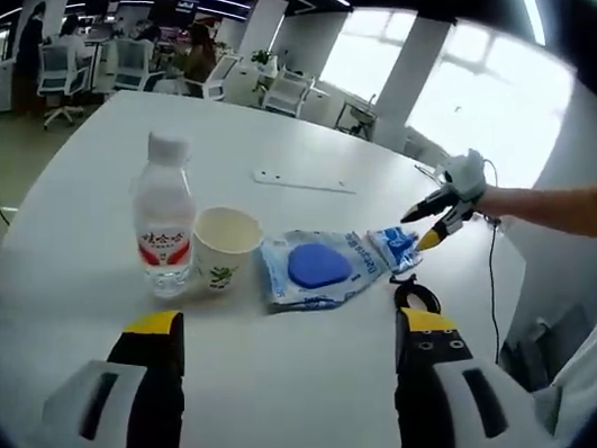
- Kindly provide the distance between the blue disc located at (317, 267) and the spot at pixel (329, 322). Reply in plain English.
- roughly 3 in
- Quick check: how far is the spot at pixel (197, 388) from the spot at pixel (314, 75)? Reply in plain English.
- They're about 193 in apart.
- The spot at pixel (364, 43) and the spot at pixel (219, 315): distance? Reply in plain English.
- Around 168 in.
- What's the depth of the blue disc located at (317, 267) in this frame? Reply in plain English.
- About 13 in.
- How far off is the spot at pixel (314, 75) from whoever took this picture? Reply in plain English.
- 157 in, roughly.
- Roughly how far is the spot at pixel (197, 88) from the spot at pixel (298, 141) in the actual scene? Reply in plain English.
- Straight line: 71 in.
